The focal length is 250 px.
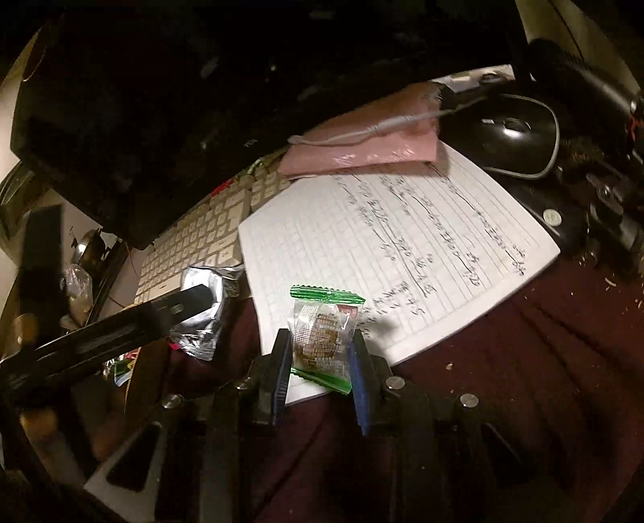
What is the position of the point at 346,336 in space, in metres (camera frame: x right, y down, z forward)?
(0.012, 0.028, 0.107)

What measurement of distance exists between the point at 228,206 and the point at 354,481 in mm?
298

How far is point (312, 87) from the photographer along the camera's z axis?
0.23 meters

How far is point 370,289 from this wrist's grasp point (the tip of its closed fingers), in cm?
4.2

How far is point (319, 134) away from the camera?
220 millimetres

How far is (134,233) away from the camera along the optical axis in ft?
1.39

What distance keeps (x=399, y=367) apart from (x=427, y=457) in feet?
0.23

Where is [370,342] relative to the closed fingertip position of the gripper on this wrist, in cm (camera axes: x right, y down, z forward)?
(2.6, 0.1, 0.2)

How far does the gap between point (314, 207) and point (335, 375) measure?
5.18 inches

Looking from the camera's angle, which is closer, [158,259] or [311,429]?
[311,429]

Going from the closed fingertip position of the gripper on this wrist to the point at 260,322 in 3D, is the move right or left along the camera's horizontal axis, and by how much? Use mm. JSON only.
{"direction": "left", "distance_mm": 46}

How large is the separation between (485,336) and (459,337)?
0.01m

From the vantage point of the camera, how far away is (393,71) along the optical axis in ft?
0.67

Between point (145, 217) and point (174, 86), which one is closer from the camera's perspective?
point (174, 86)

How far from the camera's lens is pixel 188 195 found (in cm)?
35.4

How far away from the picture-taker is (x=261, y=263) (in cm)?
20.2

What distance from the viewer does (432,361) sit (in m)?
0.11

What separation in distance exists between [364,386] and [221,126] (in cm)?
32.7

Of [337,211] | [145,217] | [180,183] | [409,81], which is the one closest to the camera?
[337,211]

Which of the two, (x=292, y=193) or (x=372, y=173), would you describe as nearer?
(x=372, y=173)

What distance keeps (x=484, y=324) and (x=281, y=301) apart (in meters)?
0.13

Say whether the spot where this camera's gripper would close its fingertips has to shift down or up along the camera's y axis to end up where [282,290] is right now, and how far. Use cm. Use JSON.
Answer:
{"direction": "up", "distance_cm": 2.4}

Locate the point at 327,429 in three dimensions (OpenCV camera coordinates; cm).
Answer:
(0.4, 8.3, 11.3)

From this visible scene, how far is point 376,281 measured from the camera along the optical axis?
0.15m

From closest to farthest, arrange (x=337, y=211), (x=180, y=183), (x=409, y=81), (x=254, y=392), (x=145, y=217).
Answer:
(x=254, y=392) → (x=337, y=211) → (x=409, y=81) → (x=180, y=183) → (x=145, y=217)

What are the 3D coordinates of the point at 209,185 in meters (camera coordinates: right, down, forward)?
(-0.173, -0.135, 0.342)

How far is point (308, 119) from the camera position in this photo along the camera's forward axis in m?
0.26
